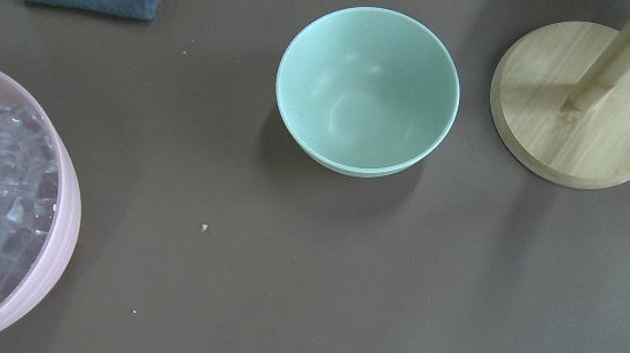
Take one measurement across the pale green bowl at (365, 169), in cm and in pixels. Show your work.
Actual span ≈ 13.4 cm
Opposite edges: (304, 27), (429, 153)
Span in the image = √((429 − 304)² + (153 − 27)²) = 177 px
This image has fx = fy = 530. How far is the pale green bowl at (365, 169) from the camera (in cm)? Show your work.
Depth = focal length × actual span / span in the image = 530 × 13.4 / 177 = 40.1 cm
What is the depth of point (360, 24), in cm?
41.0
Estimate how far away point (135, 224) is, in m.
0.417
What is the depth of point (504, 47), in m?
0.464
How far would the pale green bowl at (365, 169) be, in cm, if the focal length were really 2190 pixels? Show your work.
Depth = focal length × actual span / span in the image = 2190 × 13.4 / 177 = 165.8 cm
